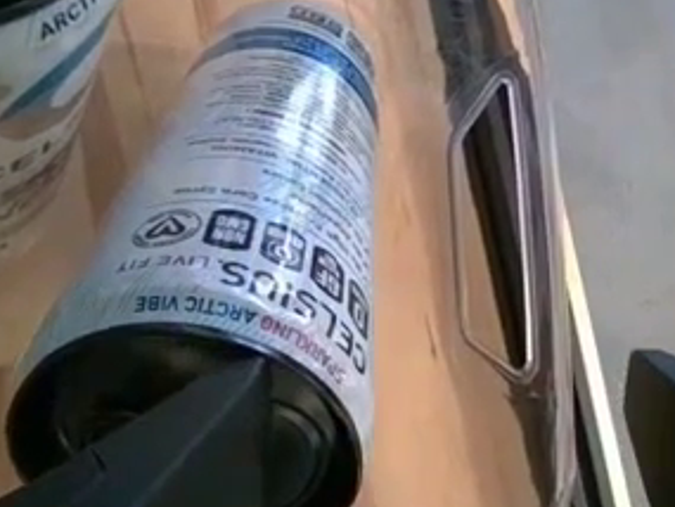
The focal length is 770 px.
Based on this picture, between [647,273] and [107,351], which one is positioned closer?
[107,351]

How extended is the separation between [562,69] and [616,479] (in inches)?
50.65

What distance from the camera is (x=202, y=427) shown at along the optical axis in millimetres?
80

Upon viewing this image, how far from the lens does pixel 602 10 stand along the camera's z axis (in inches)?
59.81

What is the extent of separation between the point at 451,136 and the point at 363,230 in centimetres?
16.7

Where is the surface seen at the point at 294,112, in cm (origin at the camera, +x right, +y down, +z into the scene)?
(-0.8, -2.7, 14.6)

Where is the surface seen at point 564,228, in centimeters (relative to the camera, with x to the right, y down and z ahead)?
(9.1, -1.0, 30.1)

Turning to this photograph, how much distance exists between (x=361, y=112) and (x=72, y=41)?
0.204ft

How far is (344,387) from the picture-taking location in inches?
4.18

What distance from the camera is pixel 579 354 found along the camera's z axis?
0.288 metres

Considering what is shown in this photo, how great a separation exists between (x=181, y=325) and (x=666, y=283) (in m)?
1.528

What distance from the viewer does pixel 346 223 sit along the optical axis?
131 millimetres

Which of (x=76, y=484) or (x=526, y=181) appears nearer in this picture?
(x=76, y=484)

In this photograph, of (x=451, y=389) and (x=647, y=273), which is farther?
(x=647, y=273)

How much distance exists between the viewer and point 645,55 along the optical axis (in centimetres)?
155.0

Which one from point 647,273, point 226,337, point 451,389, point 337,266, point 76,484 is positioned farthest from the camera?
point 647,273

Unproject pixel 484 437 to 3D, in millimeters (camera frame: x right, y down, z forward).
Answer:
(54, 67, 280)

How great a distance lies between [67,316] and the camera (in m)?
0.107

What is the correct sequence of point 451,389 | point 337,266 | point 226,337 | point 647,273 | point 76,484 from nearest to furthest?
point 76,484 < point 226,337 < point 337,266 < point 451,389 < point 647,273

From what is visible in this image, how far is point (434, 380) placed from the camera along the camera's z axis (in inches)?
10.86

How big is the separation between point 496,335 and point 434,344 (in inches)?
1.06

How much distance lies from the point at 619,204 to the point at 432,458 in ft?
4.261

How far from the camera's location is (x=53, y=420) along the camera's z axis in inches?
4.18
